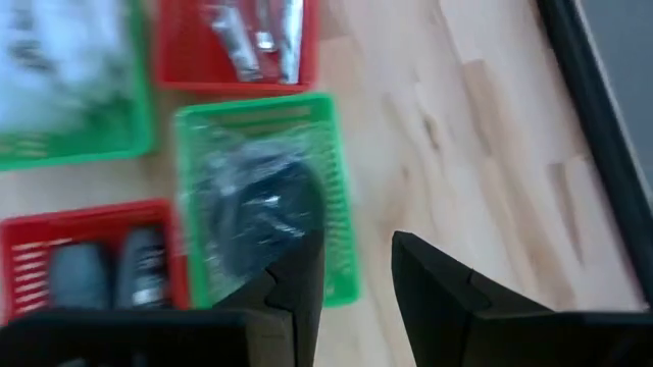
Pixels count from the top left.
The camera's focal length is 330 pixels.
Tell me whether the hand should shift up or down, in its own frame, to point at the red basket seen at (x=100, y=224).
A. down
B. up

A. down

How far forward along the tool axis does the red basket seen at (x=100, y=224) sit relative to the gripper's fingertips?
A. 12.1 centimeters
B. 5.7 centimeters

A. 12.1 centimeters

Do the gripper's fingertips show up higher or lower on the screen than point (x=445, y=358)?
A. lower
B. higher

B. higher

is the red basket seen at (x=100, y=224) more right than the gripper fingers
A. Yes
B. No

B. No

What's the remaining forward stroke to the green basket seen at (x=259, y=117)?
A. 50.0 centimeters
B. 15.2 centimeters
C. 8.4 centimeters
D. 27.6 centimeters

B. 15.2 centimeters

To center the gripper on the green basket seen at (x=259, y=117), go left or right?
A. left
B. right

A. left

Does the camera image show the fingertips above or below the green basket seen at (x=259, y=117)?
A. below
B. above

A. below

